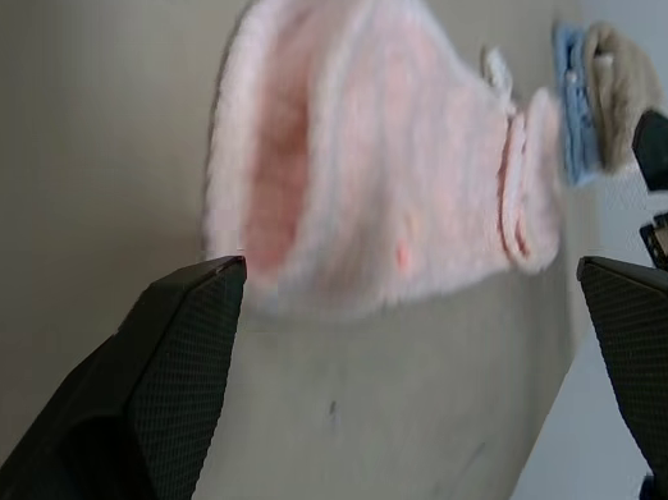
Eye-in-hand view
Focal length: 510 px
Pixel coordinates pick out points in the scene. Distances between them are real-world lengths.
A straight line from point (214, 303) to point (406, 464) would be 5.5 inches long.
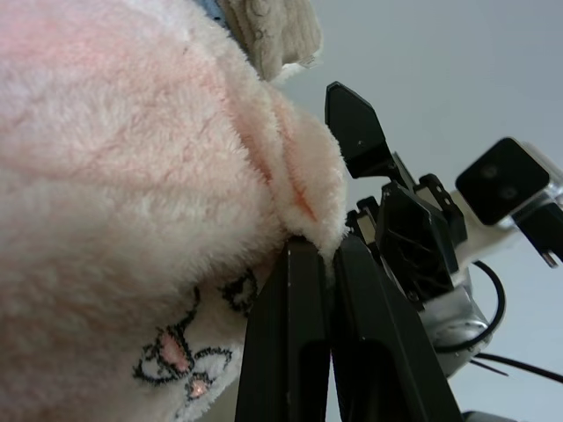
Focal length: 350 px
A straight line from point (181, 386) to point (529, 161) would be 7.5 inches long.
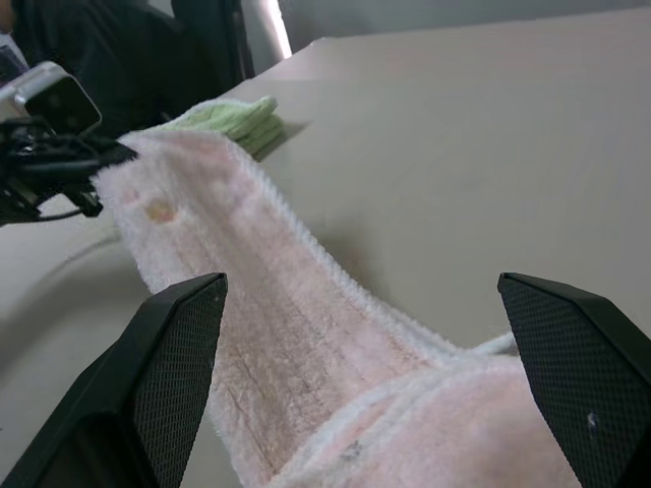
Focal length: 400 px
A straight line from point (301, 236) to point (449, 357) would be 4.8 inches long.
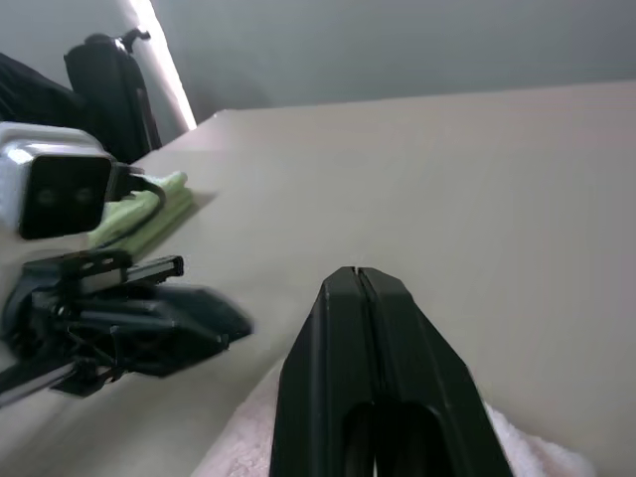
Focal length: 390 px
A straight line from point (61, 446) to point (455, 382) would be 11.1 inches long.
